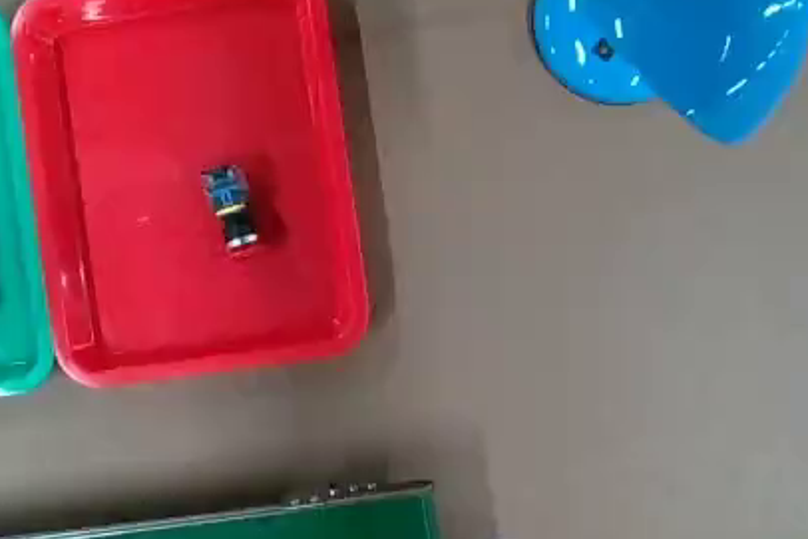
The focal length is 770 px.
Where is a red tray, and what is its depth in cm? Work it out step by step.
Pixel: (164, 76)
Endpoints: (33, 191), (345, 147)
Span in pixels = sqrt((345 - 33)^2 + (191 - 147)^2) = 315 px
Physical span ≈ 26.0 cm
Distance from the camera = focal length * physical span / span in pixels = 770 * 26.0 / 315 = 63.6 cm
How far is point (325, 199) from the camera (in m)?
0.644
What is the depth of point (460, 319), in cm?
63.8
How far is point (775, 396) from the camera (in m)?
0.616
